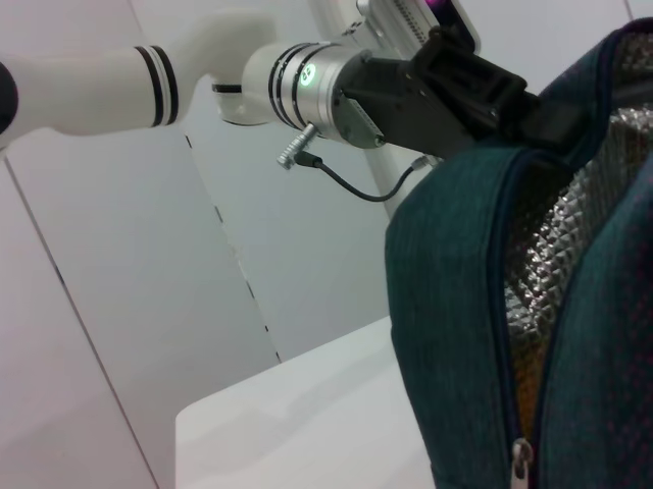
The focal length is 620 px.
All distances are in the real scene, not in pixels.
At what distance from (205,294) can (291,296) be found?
170 mm

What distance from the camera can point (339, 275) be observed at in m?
1.247

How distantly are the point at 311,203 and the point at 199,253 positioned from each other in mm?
241

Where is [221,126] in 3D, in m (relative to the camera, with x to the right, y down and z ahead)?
(-0.210, -0.225, 1.165)

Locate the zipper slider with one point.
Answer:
[520, 462]

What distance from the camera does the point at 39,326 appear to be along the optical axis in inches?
46.78

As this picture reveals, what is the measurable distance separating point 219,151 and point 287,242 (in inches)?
8.64

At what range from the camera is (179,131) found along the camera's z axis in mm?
1164

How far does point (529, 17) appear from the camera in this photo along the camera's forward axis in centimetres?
66.2

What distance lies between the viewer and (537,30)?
65.9 cm

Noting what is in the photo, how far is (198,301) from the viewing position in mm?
1227

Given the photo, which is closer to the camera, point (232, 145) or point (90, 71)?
point (90, 71)

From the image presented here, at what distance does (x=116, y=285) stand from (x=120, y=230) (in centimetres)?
10.8

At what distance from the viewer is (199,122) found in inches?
45.67

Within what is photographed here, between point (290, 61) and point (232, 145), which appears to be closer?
point (290, 61)

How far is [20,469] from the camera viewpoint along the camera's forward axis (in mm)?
1214

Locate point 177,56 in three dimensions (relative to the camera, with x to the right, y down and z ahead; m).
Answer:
(-0.112, -0.136, 0.446)
